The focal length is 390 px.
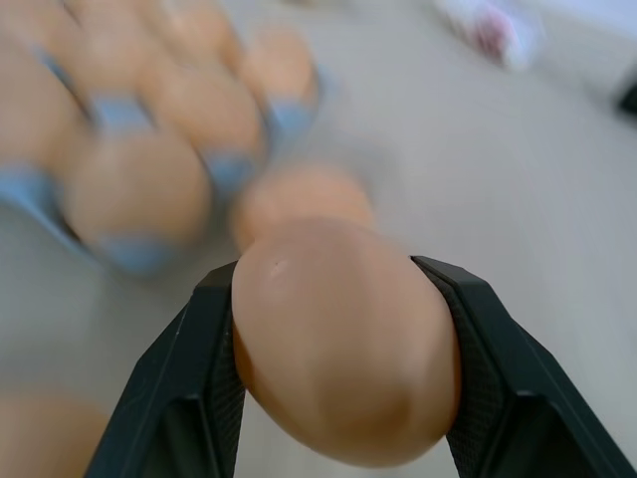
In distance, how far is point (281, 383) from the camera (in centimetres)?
6.5

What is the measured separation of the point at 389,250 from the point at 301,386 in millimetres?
30

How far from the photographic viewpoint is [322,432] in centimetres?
6.4

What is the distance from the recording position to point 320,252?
0.071 meters

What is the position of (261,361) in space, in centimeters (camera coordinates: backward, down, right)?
(-6.6, 2.1, -0.9)

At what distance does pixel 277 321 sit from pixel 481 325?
0.109 feet

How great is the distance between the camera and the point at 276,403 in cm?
6.7

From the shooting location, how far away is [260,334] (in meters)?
0.066

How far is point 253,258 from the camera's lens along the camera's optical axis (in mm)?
75

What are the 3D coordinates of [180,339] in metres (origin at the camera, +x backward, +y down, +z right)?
(-0.063, 0.016, -0.021)

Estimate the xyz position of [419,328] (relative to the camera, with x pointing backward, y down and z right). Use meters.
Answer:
(-0.064, 0.015, 0.017)

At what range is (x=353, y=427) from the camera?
63 millimetres

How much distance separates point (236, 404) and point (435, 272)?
0.046 m

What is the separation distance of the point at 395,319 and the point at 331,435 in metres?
0.022

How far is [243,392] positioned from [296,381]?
0.058 feet

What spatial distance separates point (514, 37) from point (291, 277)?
396mm

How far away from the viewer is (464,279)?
0.244 feet

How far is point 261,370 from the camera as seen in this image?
6.6 cm
